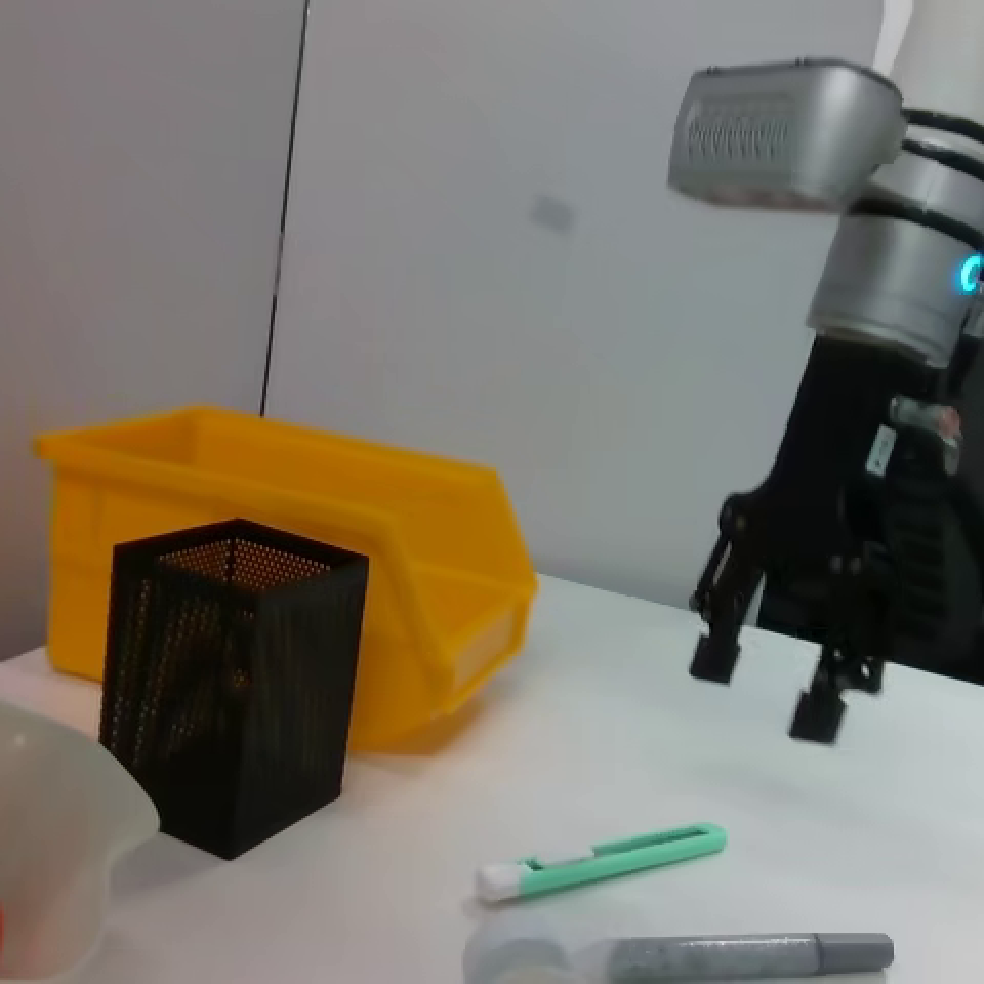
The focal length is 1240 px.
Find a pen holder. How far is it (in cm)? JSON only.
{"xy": [232, 616], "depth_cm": 46.1}
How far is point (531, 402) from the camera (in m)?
0.91
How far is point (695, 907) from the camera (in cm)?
50.1
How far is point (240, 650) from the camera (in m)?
0.46
